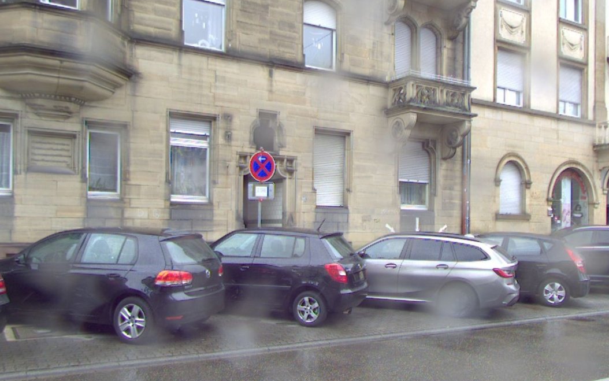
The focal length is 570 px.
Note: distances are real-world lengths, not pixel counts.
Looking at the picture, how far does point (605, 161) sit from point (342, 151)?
41.2ft

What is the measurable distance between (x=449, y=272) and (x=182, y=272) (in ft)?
16.7

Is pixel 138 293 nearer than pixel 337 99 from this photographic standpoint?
Yes

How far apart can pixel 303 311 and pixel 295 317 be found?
201 mm

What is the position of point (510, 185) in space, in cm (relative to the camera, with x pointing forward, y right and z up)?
(2077, 749, 14)

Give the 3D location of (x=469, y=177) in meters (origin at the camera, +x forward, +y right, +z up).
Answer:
(19.41, 5.59, 0.42)

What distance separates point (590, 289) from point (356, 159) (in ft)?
23.0

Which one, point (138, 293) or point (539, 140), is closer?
point (138, 293)

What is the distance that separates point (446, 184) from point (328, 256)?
10650 mm

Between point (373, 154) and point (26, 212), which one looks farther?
point (373, 154)

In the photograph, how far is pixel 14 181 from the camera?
479 inches

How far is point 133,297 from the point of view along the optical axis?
7513 mm

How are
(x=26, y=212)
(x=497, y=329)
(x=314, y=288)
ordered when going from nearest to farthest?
(x=314, y=288)
(x=497, y=329)
(x=26, y=212)

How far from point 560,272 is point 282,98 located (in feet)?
26.8

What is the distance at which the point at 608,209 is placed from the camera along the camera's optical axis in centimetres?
2454

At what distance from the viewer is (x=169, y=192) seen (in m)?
14.2

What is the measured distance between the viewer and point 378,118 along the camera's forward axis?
17.4m

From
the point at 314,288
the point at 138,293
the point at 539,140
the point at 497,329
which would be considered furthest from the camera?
the point at 539,140

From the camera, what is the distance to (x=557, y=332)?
12.0 metres

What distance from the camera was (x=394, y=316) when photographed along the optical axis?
34.2 feet

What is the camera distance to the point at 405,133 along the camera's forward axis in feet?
59.7

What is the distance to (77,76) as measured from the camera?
40.0 ft

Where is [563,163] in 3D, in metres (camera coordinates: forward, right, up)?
(22.30, 10.06, 0.99)
